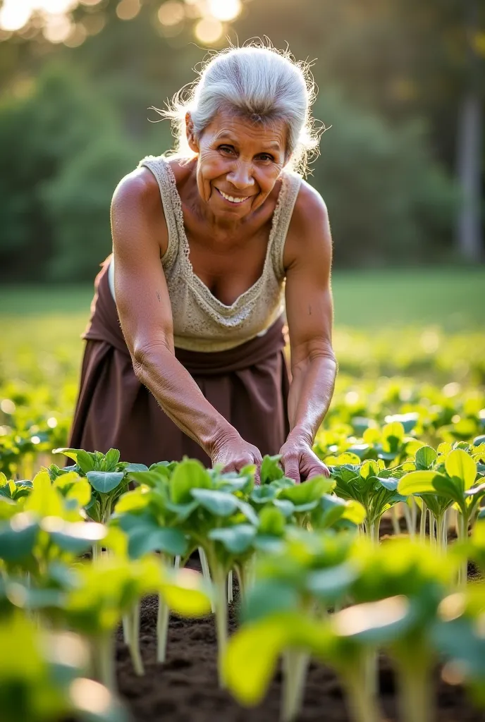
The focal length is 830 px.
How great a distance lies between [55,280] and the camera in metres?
27.0

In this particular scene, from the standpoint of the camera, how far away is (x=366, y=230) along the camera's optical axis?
101 ft

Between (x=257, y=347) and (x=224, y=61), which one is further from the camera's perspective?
(x=257, y=347)

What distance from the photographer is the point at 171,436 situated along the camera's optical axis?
3604mm

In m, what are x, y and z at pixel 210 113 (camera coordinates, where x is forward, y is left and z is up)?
(2.81, 0.11, 0.84)

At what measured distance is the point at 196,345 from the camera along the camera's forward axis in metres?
3.56

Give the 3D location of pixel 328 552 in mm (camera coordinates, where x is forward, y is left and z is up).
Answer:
(1498, -156, -346)

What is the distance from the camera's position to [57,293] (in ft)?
75.8

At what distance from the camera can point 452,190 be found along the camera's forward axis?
3200 cm

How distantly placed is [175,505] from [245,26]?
116 ft

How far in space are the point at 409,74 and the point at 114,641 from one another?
34.4 metres

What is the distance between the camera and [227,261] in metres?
3.39

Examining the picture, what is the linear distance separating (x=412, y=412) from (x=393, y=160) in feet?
92.7

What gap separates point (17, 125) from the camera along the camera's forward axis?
2858cm

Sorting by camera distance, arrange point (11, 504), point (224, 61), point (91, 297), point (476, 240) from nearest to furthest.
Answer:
point (11, 504) → point (224, 61) → point (91, 297) → point (476, 240)

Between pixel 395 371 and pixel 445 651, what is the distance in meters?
7.08

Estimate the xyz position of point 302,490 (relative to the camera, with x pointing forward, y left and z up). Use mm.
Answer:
(2029, -147, -316)

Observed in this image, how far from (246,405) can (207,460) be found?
0.33 m

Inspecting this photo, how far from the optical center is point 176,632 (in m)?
2.34

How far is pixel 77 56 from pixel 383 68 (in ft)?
42.9

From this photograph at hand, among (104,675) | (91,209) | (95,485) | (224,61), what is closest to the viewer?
(104,675)

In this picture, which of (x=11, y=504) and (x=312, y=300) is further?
(x=312, y=300)

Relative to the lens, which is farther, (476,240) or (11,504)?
(476,240)
